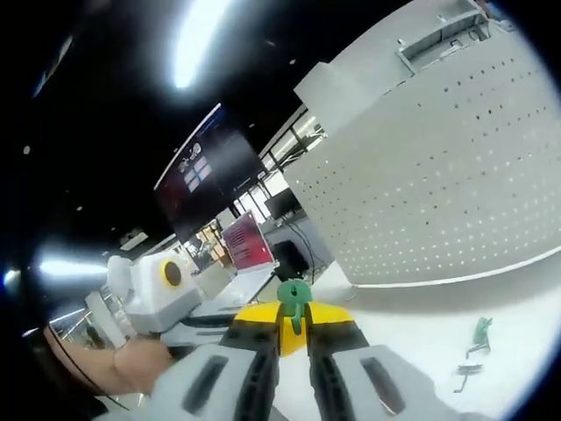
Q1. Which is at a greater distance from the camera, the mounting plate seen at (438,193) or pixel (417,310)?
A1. pixel (417,310)

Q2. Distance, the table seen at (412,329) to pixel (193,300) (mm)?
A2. 355

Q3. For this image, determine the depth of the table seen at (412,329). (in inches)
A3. 9.4

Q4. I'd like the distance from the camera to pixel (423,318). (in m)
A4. 0.241

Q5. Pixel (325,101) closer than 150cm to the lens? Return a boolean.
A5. False

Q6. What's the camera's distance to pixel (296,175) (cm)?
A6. 42.6

